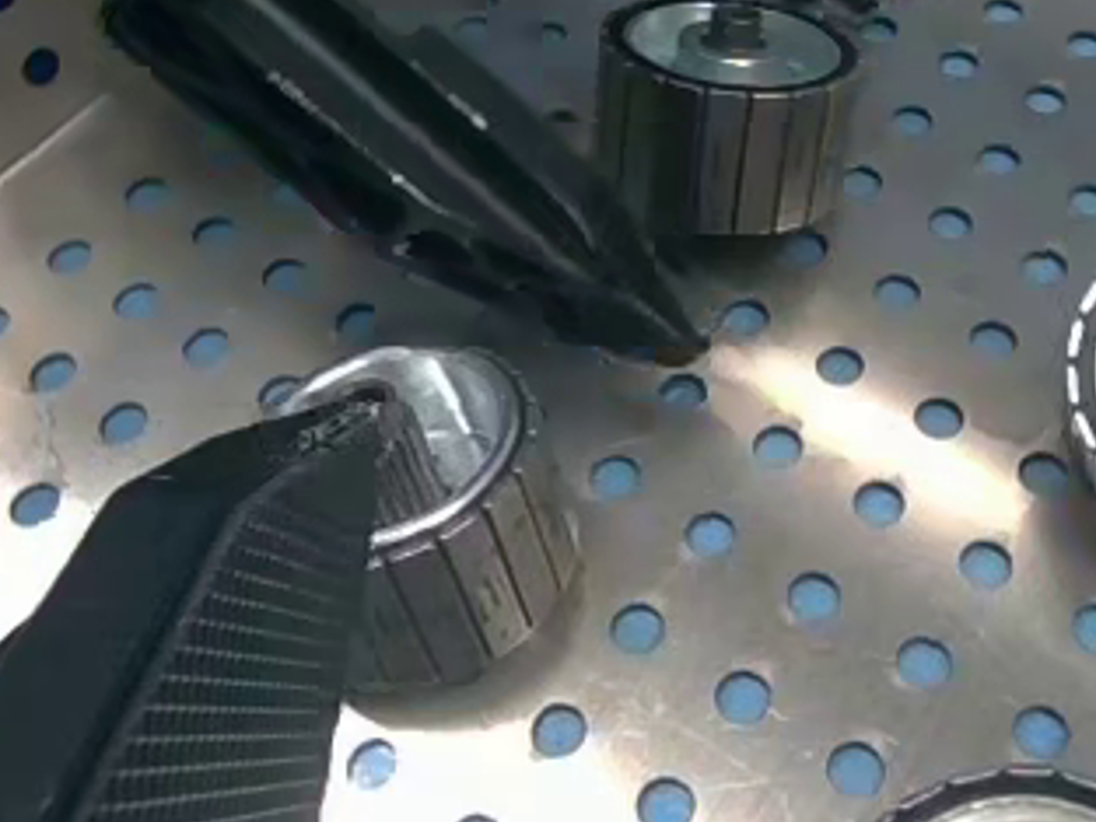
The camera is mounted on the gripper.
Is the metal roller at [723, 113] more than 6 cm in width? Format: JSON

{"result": false}

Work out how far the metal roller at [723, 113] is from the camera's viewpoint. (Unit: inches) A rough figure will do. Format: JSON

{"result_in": 7}

